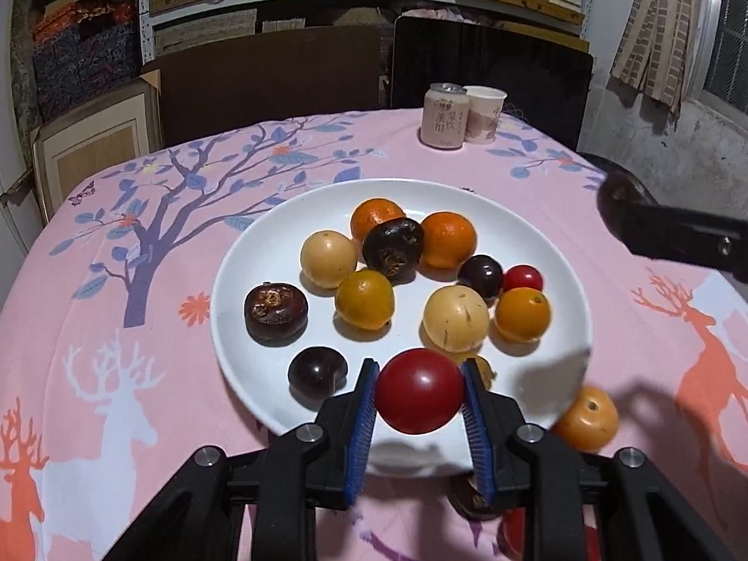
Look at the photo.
In the camera's frame, what displacement brings the orange fruit at (449,234) to where the white plate at (544,376) is? Give left/right, up/down and forward/back. right 57 mm, down 94 mm and back 45 mm
If the white plate at (544,376) were picked up and set down at the red tomato at (418,394), which way would it have moved across the image: left or right? left
The paper cup is the target. Does the orange fruit at (449,234) need to go farther from the camera or closer to it to reach it? Answer with one word. farther
For moving the orange fruit at (449,234) to the paper cup, state the direction in the image: up or down. up
Which way in the image, up or down, should the robot move the red tomato at (418,394) to put it at the orange fruit at (449,234)? up
The orange fruit at (449,234) is fixed. To meet it, should the red tomato at (418,394) go farther from the camera or closer to the camera? Reply with one of those two words. farther
Does the red tomato at (418,394) stay within the width that fits between gripper fingers opened to 12 mm? (Y/N) N
